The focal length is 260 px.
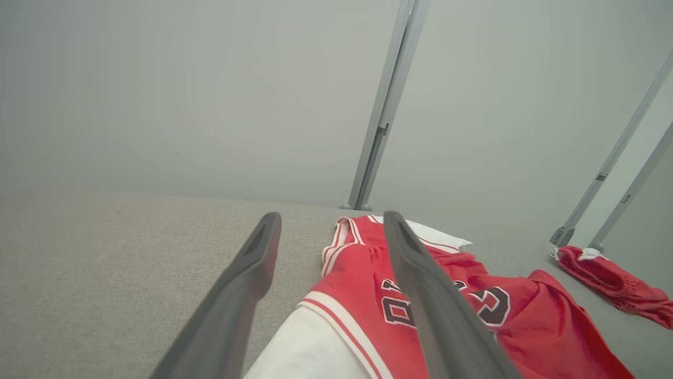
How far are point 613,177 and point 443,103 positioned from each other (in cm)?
87.9

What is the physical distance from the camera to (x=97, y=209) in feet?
1.109

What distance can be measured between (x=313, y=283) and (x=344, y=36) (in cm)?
57.6

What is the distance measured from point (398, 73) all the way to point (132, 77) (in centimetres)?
62.6

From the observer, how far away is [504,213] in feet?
3.314

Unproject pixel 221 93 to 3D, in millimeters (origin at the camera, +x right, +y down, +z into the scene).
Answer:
(-267, -251, 594)

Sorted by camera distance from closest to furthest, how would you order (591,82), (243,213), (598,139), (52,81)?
(243,213), (52,81), (591,82), (598,139)

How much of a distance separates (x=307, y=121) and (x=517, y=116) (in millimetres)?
676

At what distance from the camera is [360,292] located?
22.7cm

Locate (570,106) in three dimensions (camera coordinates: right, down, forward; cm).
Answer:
(78.8, -32.2, 83.6)

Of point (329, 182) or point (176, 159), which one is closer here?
point (176, 159)

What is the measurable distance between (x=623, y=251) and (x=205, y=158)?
152.5 centimetres

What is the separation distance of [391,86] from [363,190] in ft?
1.029

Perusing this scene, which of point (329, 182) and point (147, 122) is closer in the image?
point (147, 122)

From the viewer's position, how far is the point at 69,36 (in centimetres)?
47.4

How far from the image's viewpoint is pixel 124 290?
230 mm

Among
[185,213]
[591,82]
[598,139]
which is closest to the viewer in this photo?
[185,213]

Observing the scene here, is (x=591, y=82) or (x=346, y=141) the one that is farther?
(x=591, y=82)

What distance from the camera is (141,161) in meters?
0.619

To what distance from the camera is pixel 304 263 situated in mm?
313

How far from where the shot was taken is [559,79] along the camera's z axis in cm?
78.3

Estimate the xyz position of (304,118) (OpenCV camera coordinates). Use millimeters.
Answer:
(-81, -214, 668)

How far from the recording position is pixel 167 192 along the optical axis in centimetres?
66.9
